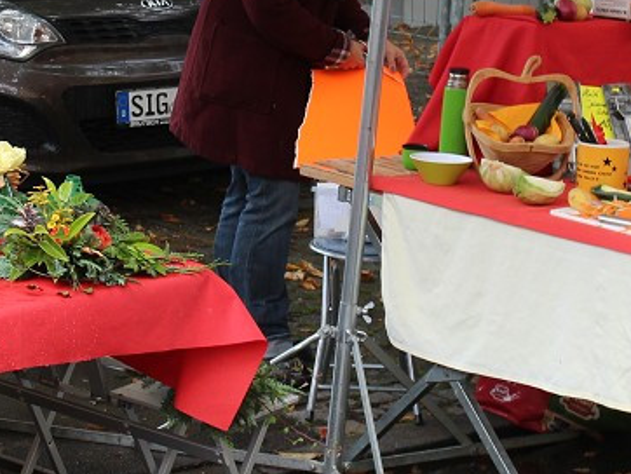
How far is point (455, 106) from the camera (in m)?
5.043
